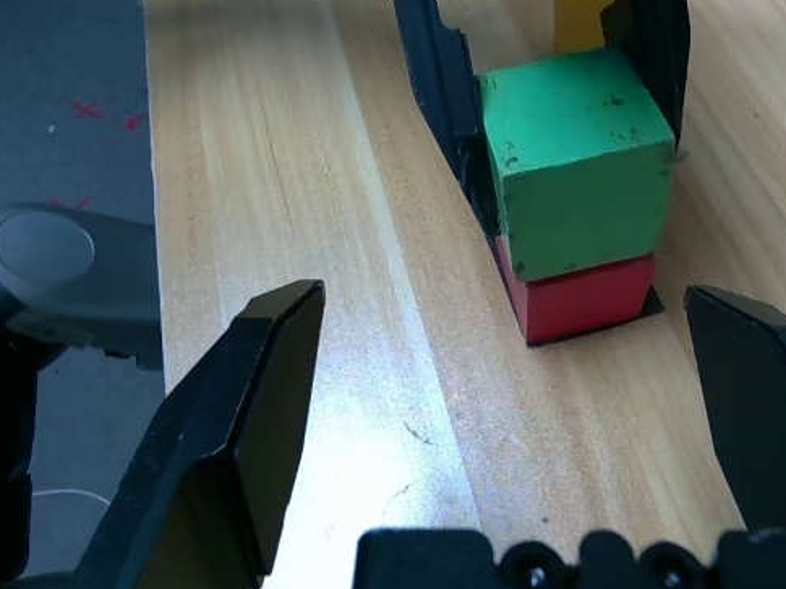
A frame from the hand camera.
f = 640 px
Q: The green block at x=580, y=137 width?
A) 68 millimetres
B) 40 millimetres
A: B
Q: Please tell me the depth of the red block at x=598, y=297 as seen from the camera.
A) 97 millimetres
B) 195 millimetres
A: B
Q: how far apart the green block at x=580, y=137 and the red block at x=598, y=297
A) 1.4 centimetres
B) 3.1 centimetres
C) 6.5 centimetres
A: C
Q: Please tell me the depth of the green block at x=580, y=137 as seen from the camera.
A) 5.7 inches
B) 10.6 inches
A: A
